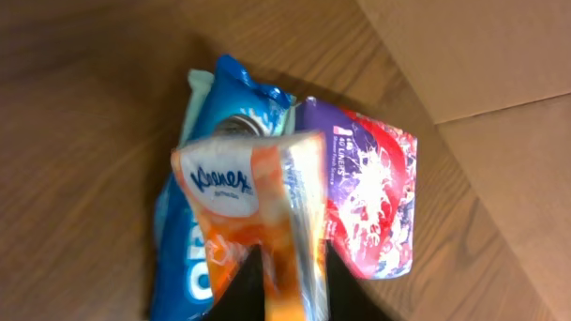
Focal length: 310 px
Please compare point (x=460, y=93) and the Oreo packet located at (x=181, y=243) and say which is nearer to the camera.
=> the Oreo packet located at (x=181, y=243)
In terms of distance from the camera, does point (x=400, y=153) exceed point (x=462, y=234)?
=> no
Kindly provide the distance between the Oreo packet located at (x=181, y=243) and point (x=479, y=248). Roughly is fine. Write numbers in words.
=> thirty-nine centimetres
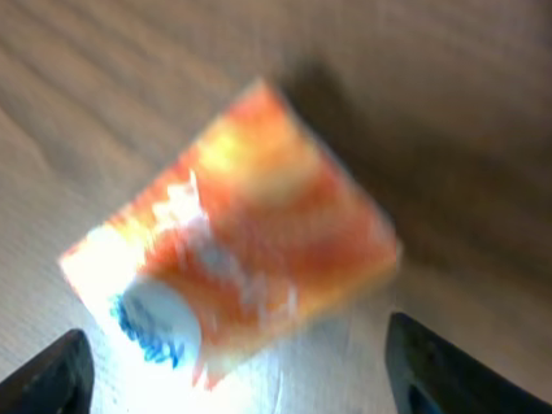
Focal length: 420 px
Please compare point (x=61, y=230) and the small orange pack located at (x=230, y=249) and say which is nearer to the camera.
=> the small orange pack located at (x=230, y=249)
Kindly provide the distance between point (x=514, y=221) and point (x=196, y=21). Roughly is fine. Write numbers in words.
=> ten centimetres
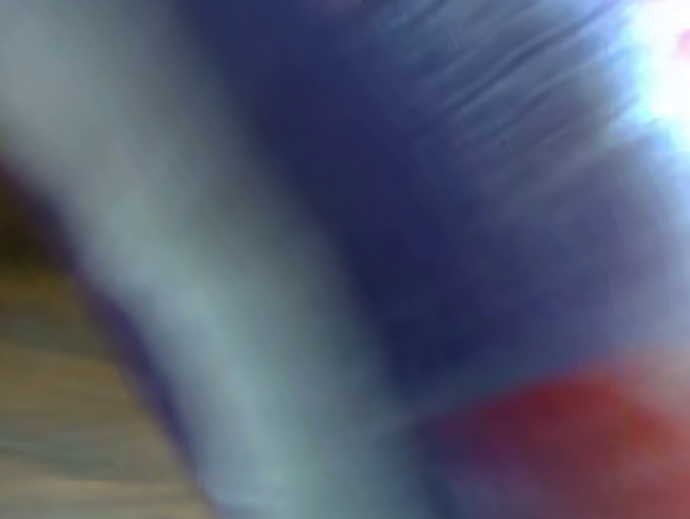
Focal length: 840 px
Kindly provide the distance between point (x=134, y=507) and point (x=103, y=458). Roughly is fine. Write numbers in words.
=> one centimetre
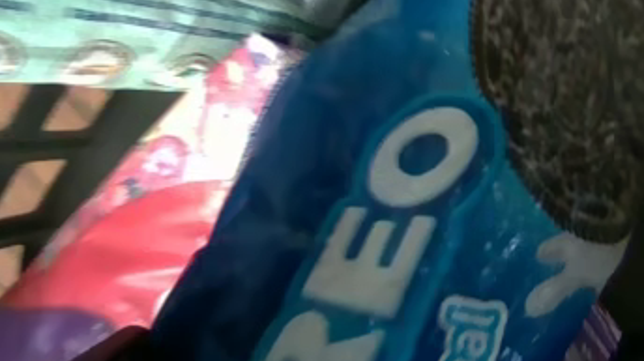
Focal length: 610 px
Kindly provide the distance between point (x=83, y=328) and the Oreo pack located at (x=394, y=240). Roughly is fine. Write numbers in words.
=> seven centimetres
